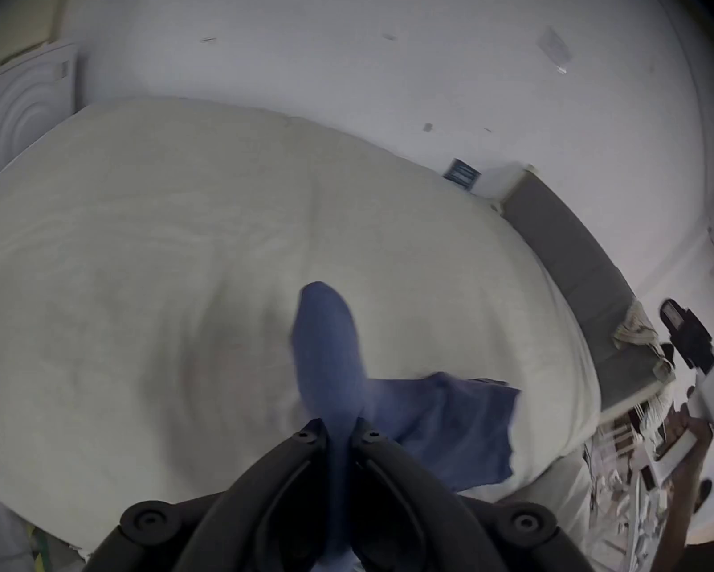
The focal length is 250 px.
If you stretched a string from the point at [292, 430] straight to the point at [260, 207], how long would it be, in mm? 346 mm
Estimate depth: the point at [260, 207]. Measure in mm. 400 mm
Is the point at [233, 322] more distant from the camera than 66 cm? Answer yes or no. no
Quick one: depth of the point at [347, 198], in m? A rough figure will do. 0.55 m
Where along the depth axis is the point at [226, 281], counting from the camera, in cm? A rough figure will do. 29 cm
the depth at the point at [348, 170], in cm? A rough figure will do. 66 cm
